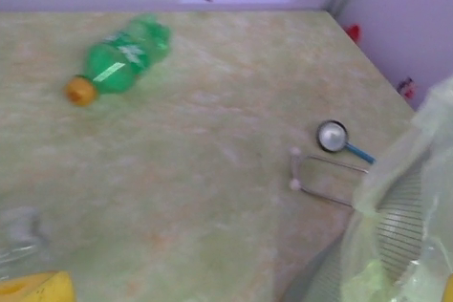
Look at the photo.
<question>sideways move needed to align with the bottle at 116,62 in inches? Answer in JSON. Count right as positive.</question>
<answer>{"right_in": -6.3}</answer>
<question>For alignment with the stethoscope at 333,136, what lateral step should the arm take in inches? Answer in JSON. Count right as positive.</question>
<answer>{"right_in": 4.0}</answer>
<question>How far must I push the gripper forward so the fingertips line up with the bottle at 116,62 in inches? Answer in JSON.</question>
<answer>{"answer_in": 13.3}</answer>
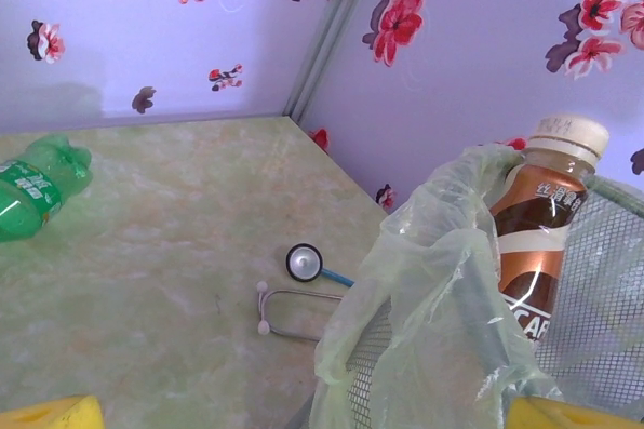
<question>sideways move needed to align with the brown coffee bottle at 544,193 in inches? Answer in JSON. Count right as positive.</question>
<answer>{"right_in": 4.3}</answer>
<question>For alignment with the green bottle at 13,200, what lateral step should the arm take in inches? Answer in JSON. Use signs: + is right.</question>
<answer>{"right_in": -9.7}</answer>
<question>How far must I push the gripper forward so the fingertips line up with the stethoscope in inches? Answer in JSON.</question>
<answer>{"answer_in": 14.7}</answer>
